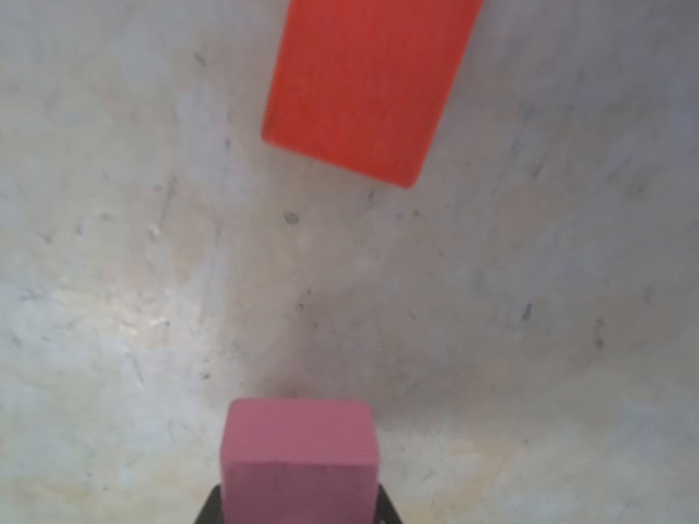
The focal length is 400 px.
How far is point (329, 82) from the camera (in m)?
0.065
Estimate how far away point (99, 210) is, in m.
0.088
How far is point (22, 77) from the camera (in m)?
0.080
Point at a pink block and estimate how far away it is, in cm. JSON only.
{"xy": [301, 447], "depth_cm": 7.0}
